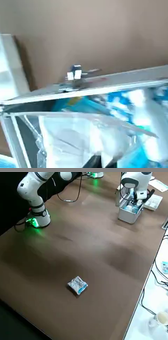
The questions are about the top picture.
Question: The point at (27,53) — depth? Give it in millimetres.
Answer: approx. 413 millimetres

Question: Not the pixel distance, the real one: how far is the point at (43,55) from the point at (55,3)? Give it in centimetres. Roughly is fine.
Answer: approx. 9 centimetres

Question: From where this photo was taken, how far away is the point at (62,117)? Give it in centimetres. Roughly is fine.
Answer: approx. 17 centimetres

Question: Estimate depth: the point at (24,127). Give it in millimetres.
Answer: approx. 312 millimetres

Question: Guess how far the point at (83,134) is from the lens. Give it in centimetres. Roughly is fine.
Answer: approx. 15 centimetres

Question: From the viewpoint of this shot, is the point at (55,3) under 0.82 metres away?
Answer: yes

